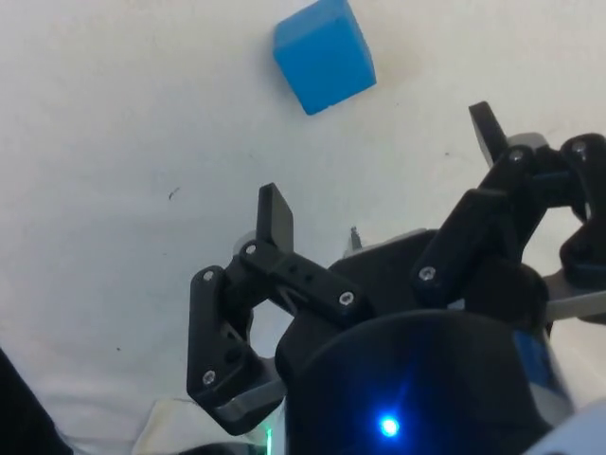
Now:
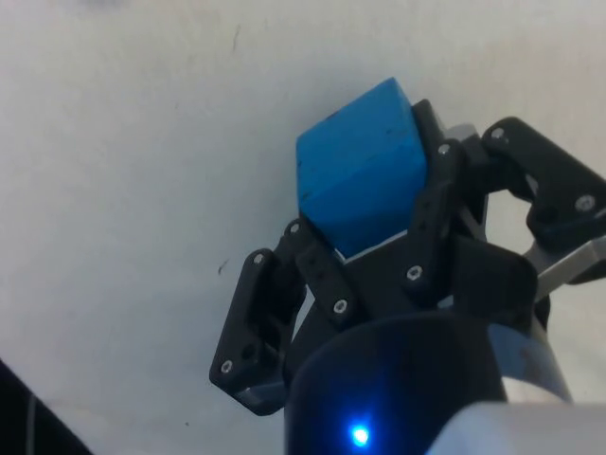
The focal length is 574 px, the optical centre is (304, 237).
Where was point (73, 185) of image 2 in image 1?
[48, 101]
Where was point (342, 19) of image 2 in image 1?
out of view
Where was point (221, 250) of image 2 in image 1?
[174, 177]
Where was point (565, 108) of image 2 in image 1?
[465, 80]
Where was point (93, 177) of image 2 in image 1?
[68, 95]
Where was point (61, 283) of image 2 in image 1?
[20, 196]
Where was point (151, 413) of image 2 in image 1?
[87, 335]
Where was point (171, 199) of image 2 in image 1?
[136, 124]
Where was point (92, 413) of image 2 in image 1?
[29, 332]
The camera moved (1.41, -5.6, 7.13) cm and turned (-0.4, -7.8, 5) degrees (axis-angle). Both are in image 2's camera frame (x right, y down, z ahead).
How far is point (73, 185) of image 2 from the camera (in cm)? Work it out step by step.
Match in image 1: (48, 101)
Lens distortion: small
Corrected for the turn = (48, 101) rotated by (0.4, 7.8, -5) degrees = (126, 122)
Disparity in y = 122 − 185 = -63 px
Pixels from centre = 122 − 237 = -115 px
Depth = (focal length × move down − pixels from centre × move ahead) / disparity = (574 × (-5.6) − (-115) × 7.13) / (-63) = (-3214.4 − (-819.95)) / (-63) = -2394.45 / (-63) = 38.0 cm
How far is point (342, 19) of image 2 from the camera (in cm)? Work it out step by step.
Match in image 1: out of view, so can't triangulate
Depth ≈ 30.2 cm
